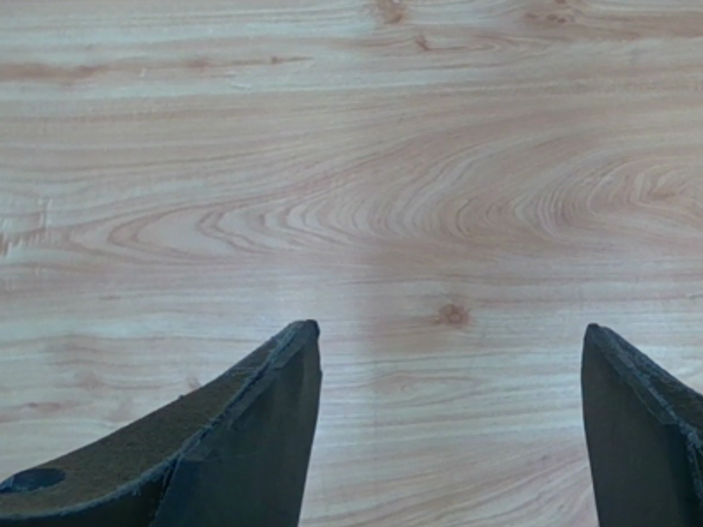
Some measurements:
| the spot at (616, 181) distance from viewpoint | 37.6cm. |
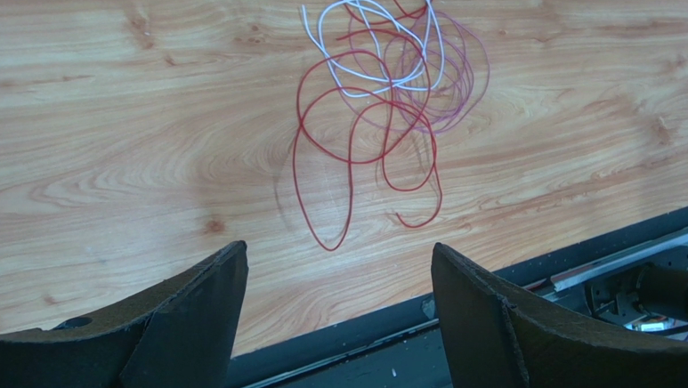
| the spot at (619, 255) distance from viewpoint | 50.0cm. |
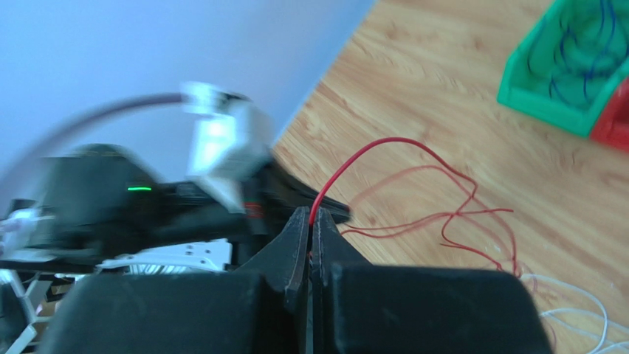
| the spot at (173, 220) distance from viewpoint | 26.0cm. |
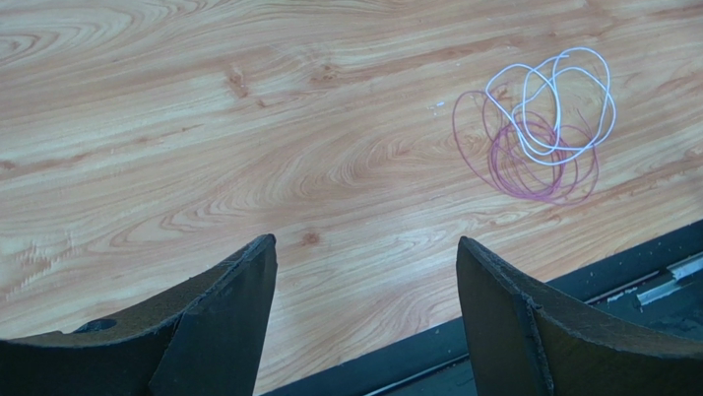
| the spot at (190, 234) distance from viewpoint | 39.0cm. |
